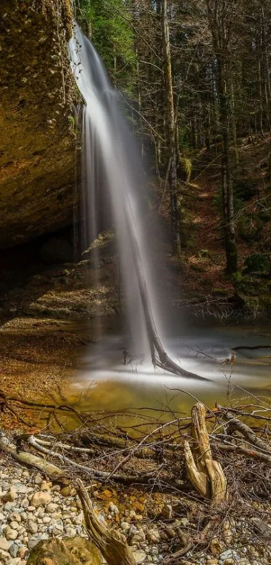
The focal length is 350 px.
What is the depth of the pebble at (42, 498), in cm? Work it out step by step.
Edges: (30, 499), (51, 499)
Actual span ≈ 15.5 cm
Span in pixels = 51 - 30 = 21 px
Depth = focal length · actual span / span in pixels = 350 · 15.5 / 21 = 258.3 cm
